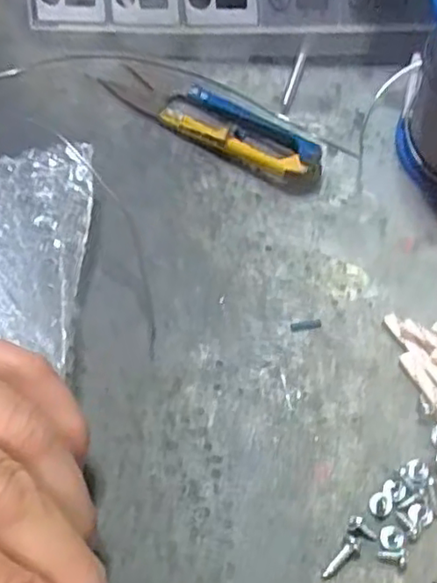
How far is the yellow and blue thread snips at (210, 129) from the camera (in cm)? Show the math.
Edges: (103, 79), (320, 176)
Actual size ≈ 9.3 cm
Size in pixels = √((320 - 103)² + (176 - 79)²) = 238 px
Focal length ≈ 650 px
Depth = focal length · actual size / size in pixels = 650 · 9.3 / 238 = 25.4 cm
